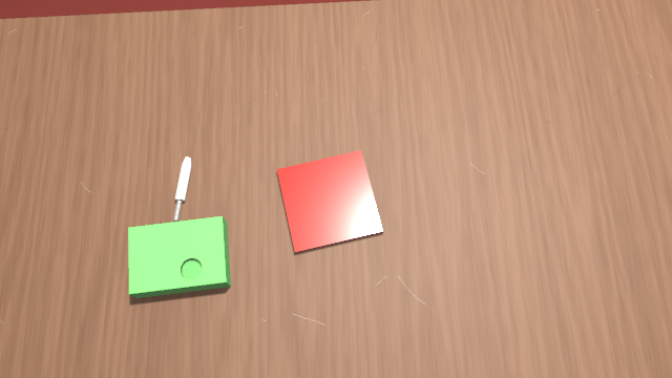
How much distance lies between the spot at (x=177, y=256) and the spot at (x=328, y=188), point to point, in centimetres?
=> Approx. 13.1 cm.
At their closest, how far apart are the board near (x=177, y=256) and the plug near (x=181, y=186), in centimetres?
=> Approx. 0.5 cm.
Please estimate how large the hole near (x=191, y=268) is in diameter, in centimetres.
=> Approx. 1.7 cm.
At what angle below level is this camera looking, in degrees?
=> Approx. 71°.
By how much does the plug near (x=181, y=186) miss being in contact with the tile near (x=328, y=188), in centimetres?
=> Approx. 7.3 cm.
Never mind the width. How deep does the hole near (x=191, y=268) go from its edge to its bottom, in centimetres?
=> Approx. 0.4 cm.
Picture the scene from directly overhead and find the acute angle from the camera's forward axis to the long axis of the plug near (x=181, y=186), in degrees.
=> Approx. 10°.
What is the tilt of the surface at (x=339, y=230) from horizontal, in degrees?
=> Approx. 0°.
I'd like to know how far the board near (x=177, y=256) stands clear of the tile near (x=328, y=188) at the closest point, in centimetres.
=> Approx. 4.9 cm.
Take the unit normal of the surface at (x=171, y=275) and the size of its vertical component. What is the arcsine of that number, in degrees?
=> Approx. 90°.
